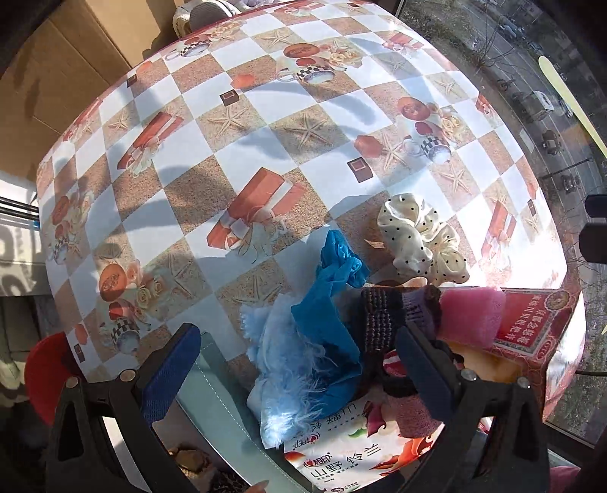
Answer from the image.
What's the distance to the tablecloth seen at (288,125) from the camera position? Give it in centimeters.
22.1 cm

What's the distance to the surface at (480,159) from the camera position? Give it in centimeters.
22.6 cm

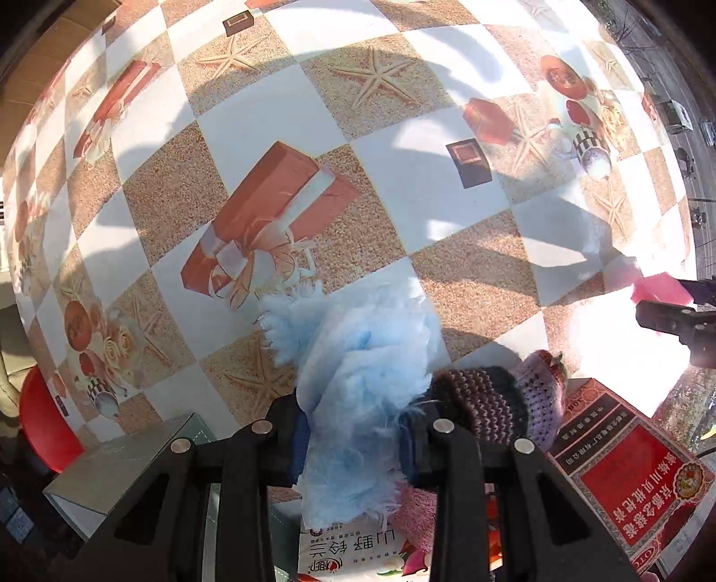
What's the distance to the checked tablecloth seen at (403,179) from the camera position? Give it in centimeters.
12.2 cm

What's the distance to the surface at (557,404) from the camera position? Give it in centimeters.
10.1 cm

